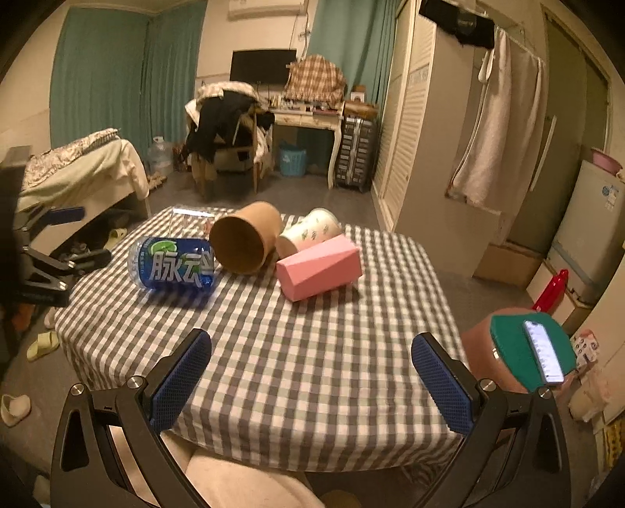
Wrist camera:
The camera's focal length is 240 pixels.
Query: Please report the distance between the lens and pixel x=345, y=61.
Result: approximately 1.84 metres
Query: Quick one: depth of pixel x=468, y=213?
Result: approximately 1.06 metres
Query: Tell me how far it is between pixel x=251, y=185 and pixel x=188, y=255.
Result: approximately 1.99 metres
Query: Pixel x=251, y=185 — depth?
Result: approximately 2.07 metres
